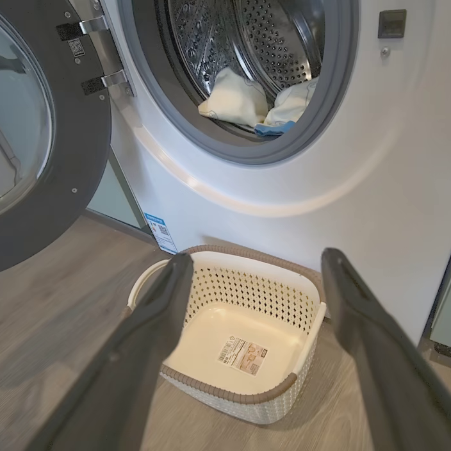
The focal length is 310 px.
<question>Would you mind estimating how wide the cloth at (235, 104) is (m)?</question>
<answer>Somewhere near 0.095 m.</answer>
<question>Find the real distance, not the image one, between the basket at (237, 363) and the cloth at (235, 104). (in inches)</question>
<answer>Roughly 17.5 in in a straight line.</answer>
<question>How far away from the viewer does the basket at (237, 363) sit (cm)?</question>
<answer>Depth: 55.1 cm.</answer>
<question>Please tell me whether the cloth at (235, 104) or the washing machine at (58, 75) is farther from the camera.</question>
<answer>the cloth</answer>
